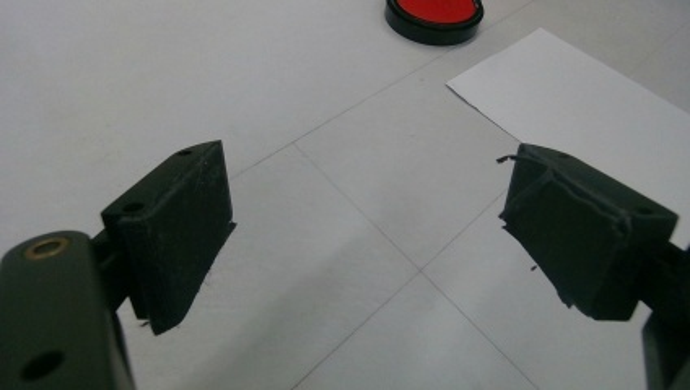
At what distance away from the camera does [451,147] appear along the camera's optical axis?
194 millimetres

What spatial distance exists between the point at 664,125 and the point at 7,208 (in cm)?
35.2

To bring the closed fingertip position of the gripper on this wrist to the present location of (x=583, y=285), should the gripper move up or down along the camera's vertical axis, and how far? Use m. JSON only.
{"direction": "down", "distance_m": 0.024}

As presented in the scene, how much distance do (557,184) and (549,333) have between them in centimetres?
9.4

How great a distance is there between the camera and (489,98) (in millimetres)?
216

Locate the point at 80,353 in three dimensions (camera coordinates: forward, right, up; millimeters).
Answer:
(44, -34, -20)

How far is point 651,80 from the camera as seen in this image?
235 mm

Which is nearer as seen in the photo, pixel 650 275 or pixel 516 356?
pixel 650 275

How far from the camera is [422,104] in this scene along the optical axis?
0.210 metres

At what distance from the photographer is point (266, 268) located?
15.1 centimetres

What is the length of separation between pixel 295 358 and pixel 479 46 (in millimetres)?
229

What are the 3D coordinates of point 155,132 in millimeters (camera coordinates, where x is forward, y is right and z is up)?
(186, -101, 33)

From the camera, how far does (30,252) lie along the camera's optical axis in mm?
62

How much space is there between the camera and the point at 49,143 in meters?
0.178

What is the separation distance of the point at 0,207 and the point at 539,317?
24.0 cm

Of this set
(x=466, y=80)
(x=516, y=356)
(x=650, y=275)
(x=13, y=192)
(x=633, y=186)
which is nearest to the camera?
(x=650, y=275)

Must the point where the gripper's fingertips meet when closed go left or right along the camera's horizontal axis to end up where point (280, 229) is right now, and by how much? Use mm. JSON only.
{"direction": "left", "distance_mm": 34}

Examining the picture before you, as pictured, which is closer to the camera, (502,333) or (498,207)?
(502,333)

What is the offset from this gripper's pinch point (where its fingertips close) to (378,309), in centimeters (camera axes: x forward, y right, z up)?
(3.7, 0.9, -5.1)

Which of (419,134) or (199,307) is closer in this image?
(199,307)

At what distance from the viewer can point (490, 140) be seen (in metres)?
0.198

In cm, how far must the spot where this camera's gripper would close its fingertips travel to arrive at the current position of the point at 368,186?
6.9

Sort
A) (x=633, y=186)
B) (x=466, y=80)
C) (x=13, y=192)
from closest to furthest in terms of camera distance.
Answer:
1. (x=13, y=192)
2. (x=633, y=186)
3. (x=466, y=80)

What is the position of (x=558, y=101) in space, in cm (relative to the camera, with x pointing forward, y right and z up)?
(21.9, 13.3, 5.9)

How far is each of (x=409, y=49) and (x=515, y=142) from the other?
0.095 metres

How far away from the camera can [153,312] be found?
71 millimetres

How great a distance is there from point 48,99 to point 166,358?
162mm
